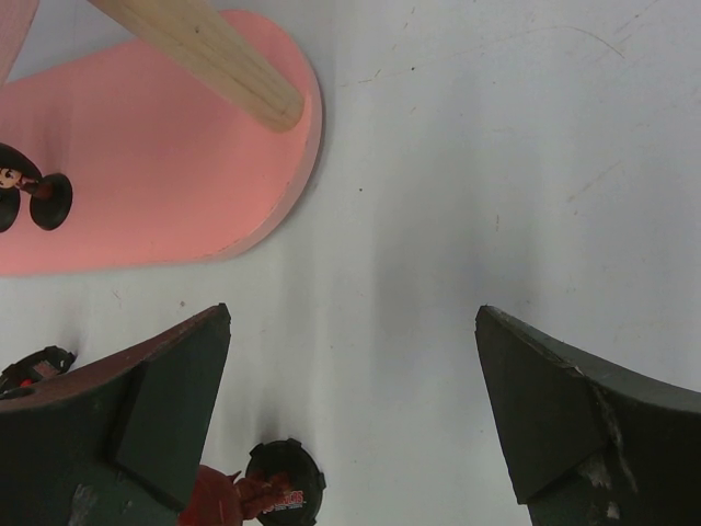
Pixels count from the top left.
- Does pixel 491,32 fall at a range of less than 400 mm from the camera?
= yep
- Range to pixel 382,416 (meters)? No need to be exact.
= 0.25
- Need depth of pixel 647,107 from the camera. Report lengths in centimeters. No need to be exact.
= 22
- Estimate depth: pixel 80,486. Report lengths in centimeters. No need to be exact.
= 7
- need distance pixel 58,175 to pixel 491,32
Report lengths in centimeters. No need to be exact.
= 34
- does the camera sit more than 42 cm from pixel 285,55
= nope
